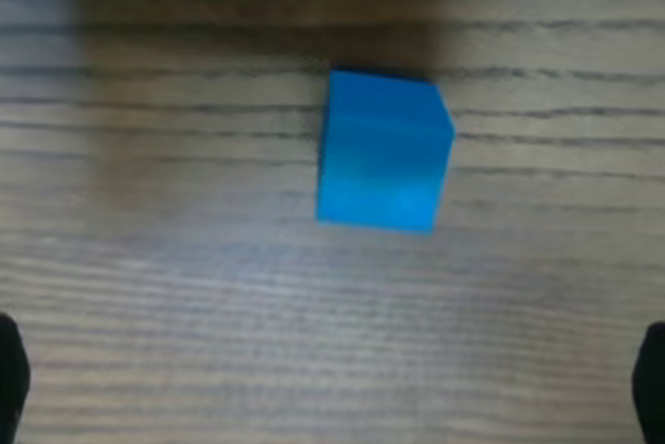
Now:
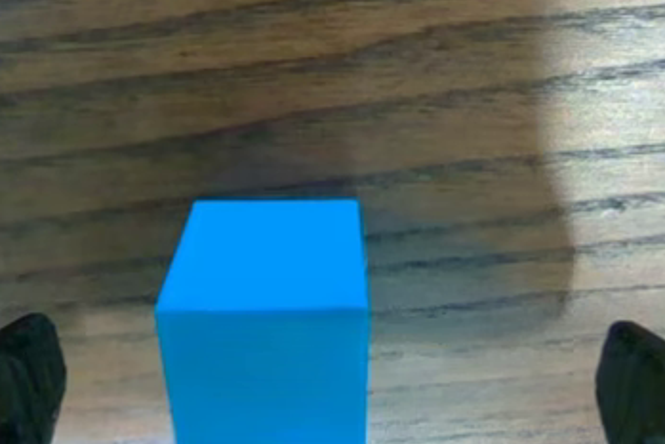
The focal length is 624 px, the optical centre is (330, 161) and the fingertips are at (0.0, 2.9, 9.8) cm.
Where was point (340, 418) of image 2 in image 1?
[420, 205]
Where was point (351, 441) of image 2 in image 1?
[424, 222]
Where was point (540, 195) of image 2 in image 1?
[553, 99]
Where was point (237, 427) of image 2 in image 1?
[362, 200]
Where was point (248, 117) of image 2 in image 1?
[378, 19]
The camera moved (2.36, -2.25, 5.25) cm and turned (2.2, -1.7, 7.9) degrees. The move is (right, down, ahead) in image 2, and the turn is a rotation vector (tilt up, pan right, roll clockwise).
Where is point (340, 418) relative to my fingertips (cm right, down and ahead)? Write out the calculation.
In image 1: (420, 205)
Lens distortion: small
Corrected for the turn = (420, 205) rotated by (-2.2, 1.7, -7.9) degrees = (446, 215)
Shift in y = 215 - 418 = -203 px
Pixels from centre = 215 - 161 = 54 px
Depth = (focal length * move down - pixels from centre * move ahead) / shift = (624 * (-2.25) - 54 * 5.25) / (-203) = (-1404 - 283.5) / (-203) = -1687.5 / (-203) = 8.3 cm
Right of the camera = (x - centre x) * depth / focal length = (340 - 330) * 8.3 / 624 = 0.1 cm
Down from the camera = (y - centre y) * depth / focal length = (418 - 161) * 8.3 / 624 = 3.4 cm
From the fingertips = (right, down, depth) - fingertips = (0.1, 3.4, 8.3) - (0.0, 2.9, 9.8) = (0.1, 0.5, -1.5) cm
Between the fingers? yes
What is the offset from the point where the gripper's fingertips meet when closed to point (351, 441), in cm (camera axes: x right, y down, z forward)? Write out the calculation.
In image 1: (424, 222)
Lens distortion: small
Corrected for the turn = (424, 222) rotated by (-2.2, 1.7, -7.9) degrees = (453, 232)
Shift in y = 232 - 441 = -209 px
Pixels from centre = 232 - 161 = 71 px
Depth = (focal length * move down - pixels from centre * move ahead) / shift = (624 * (-2.25) - 71 * 5.25) / (-209) = (-1404 - 372.75) / (-209) = -1776.75 / (-209) = 8.5 cm
Right of the camera = (x - centre x) * depth / focal length = (351 - 330) * 8.5 / 624 = 0.3 cm
Down from the camera = (y - centre y) * depth / focal length = (441 - 161) * 8.5 / 624 = 3.8 cm
From the fingertips = (right, down, depth) - fingertips = (0.3, 3.8, 8.5) - (0.0, 2.9, 9.8) = (0.3, 0.9, -1.3) cm
Between the fingers? yes
